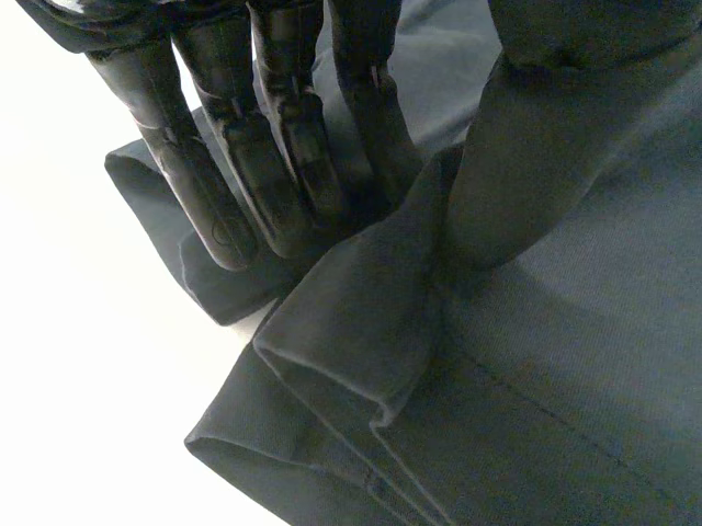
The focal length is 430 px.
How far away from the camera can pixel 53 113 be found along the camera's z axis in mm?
582

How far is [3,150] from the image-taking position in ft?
1.854

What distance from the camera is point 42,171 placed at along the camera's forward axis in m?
0.521

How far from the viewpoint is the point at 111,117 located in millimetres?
558

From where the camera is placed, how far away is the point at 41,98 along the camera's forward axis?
0.568m

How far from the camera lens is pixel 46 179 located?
0.507 m

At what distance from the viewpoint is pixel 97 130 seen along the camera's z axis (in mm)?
547
